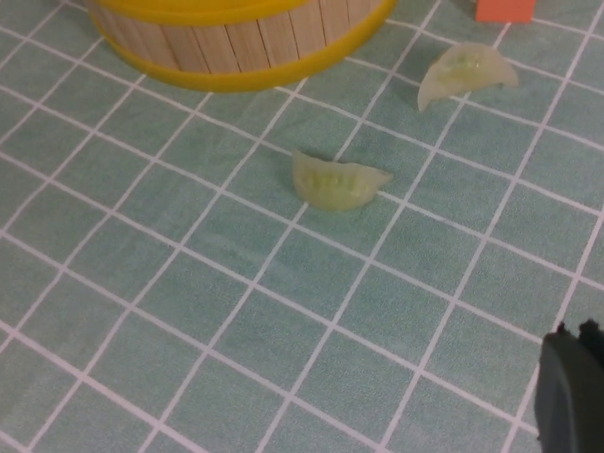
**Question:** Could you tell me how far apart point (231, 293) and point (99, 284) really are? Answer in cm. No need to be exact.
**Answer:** Roughly 7 centimetres.

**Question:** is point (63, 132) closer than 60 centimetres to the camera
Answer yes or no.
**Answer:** Yes.

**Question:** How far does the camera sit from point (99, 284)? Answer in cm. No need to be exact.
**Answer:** Roughly 32 centimetres.

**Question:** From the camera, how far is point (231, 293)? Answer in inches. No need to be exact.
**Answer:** Roughly 12 inches.

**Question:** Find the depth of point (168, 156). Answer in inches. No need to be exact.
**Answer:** Roughly 14 inches.

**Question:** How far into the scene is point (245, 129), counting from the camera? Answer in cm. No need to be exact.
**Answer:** Roughly 36 centimetres.

